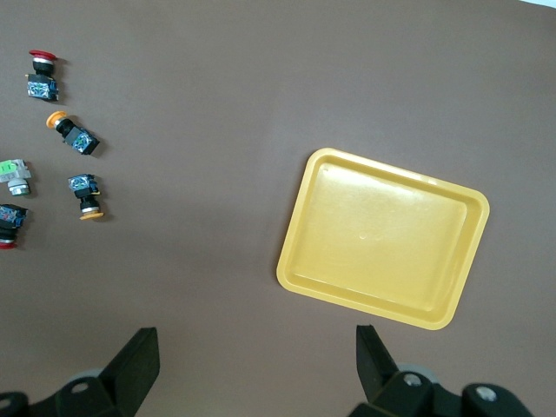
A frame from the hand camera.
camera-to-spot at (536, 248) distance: 62cm.
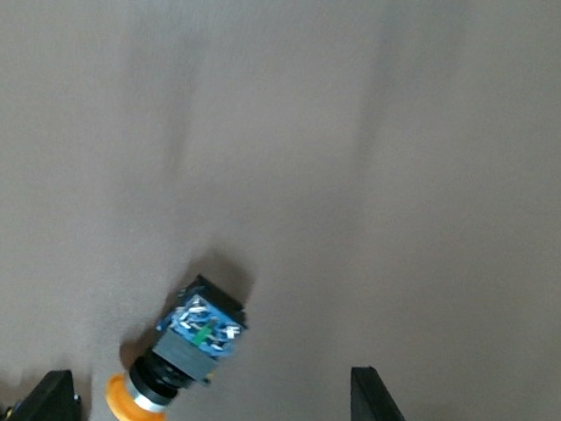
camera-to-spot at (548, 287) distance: 28cm.
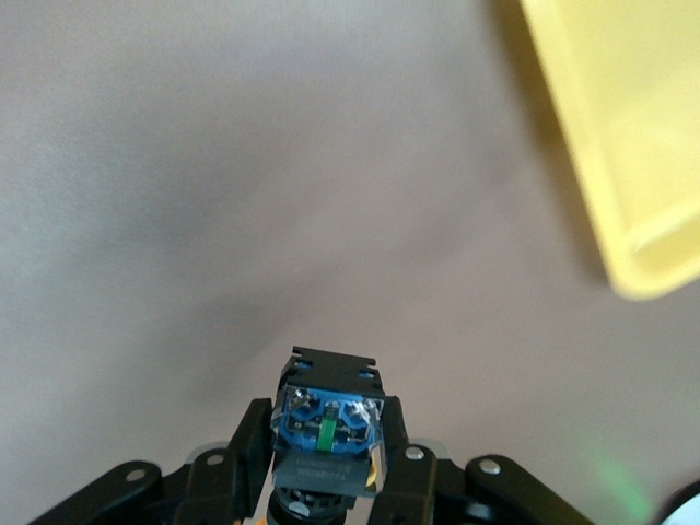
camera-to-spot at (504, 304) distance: 32cm.
